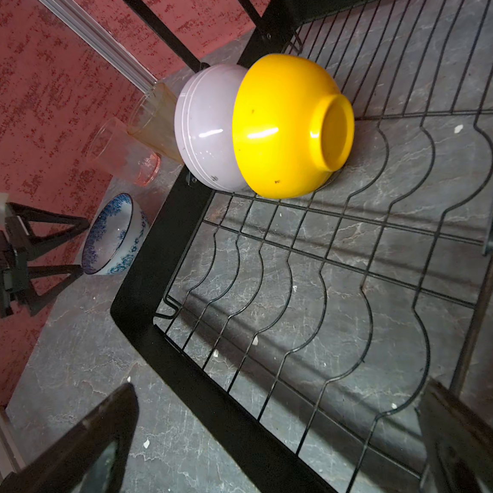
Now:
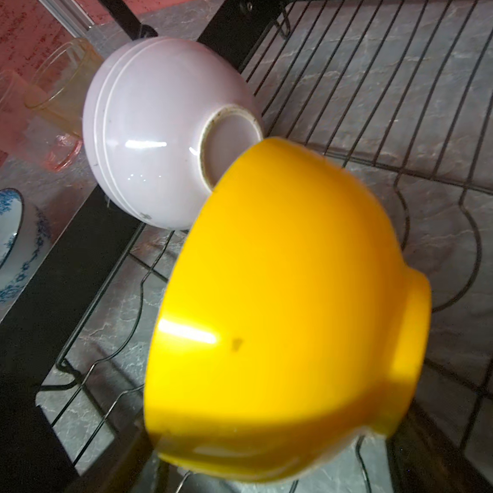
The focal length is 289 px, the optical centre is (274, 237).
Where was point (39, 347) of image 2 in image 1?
[155, 280]
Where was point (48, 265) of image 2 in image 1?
[157, 222]
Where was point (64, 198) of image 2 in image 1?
[153, 201]
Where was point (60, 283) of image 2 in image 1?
[165, 235]
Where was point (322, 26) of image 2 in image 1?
[323, 35]
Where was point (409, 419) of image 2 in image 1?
on the gripper
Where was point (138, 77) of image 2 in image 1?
[206, 86]
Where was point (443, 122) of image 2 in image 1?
[412, 77]
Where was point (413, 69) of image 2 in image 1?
[389, 46]
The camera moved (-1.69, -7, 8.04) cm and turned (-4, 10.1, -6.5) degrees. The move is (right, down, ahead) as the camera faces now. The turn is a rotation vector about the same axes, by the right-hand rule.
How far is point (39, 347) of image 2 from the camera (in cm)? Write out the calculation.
In image 1: (155, 280)
Lens distortion: small, but non-square pixels can throw off triangulation
Depth: about 20.9 cm
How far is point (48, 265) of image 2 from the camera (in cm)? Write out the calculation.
In image 1: (157, 222)
Lens distortion: small
With the camera's turn undone = (157, 222) rotated by (4, -10.1, 6.5) degrees = (95, 182)
Parallax in y = 182 - 265 = -83 px
Pixels from centre = 182 - 237 = -55 px
Depth = (focal length * move down - pixels from centre * move ahead) / parallax = (289 * (-7) - (-55) * 8.04) / (-83) = (-2023 - (-442.2)) / (-83) = -1580.8 / (-83) = 19.0 cm
